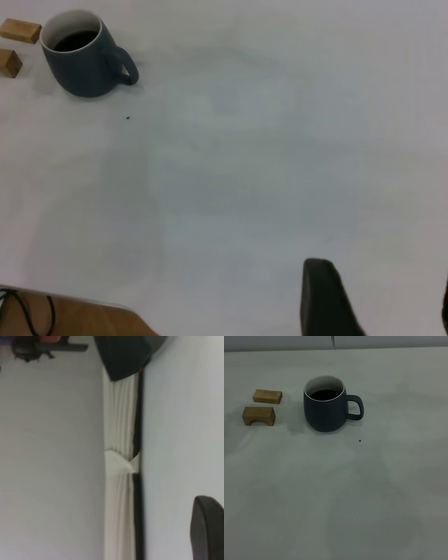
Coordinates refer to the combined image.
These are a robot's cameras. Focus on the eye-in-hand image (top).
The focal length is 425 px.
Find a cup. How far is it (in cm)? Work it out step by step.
Position in the image: (83, 56)
Endpoints: (54, 75), (113, 38)
Size in pixels = sqrt((113 - 54)**2 + (75 - 38)**2) = 70 px
True size ~ 9.8 cm
Depth = focal length * true size / size in pixels = 425 * 9.8 / 70 = 59.5 cm
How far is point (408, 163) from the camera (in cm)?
54.2
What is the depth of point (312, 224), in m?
0.505
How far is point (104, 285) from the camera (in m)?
0.479
